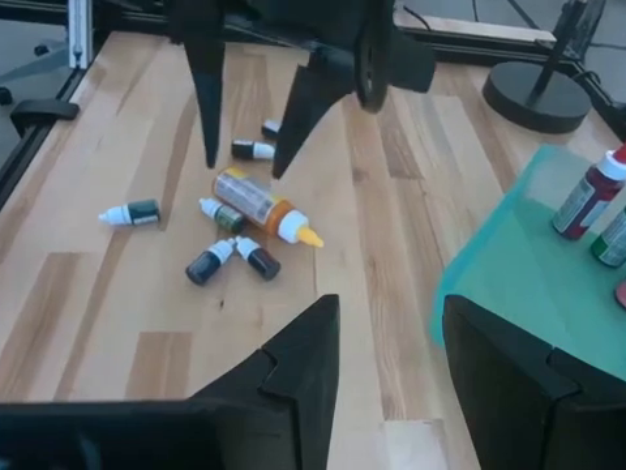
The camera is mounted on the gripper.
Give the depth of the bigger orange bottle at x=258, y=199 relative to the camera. 15.1in
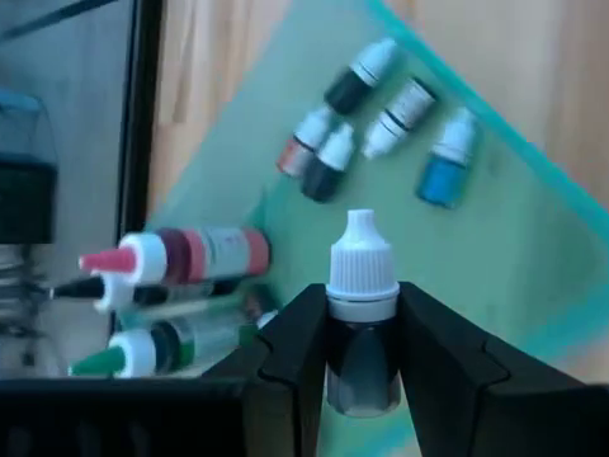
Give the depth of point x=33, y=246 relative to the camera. 105.7in
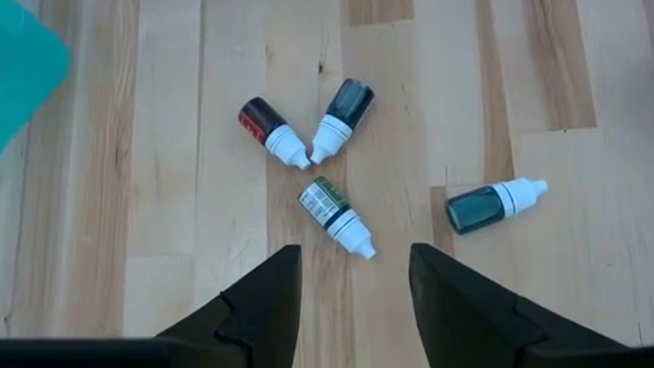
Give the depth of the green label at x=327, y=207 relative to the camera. 8.2in
